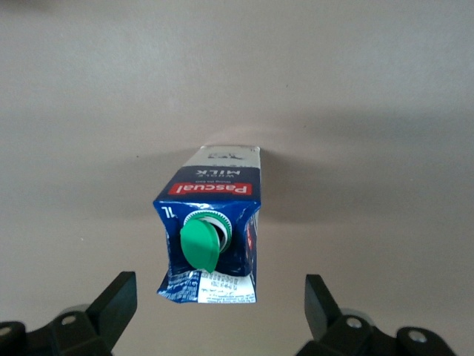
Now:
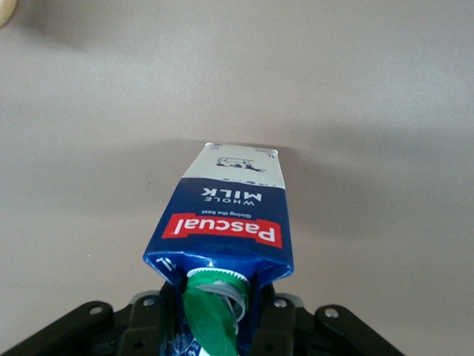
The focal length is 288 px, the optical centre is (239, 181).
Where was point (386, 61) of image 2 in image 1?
out of view
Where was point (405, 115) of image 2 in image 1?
[412, 58]
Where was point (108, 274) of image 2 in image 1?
[104, 258]
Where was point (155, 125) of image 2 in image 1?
[137, 92]
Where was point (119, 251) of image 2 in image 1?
[113, 233]
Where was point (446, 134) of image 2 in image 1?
[460, 77]
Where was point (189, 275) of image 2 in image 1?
moved
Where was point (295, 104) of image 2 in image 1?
[289, 55]
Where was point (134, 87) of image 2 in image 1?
[111, 51]
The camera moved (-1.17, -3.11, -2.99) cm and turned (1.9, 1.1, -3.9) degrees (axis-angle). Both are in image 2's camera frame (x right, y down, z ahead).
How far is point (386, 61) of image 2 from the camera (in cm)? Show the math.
In image 1: out of view, so can't triangulate
Depth by eye ≈ 34.7 cm
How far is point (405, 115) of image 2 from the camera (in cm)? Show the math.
In image 1: (412, 58)
Lens distortion: small
With the camera's turn undone = (412, 58) rotated by (-1.9, -1.1, 3.9) degrees = (410, 82)
Parallax in y = 82 − 115 = -33 px
Pixels from centre = 82 − 181 = -99 px
Depth = (focal length × move down − pixels from centre × move ahead) ÷ parallax = (288 × (-3.11) − (-99) × (-2.99)) ÷ (-33) = (-895.68 − 296.01) ÷ (-33) = -1191.69 ÷ (-33) = 36.1 cm
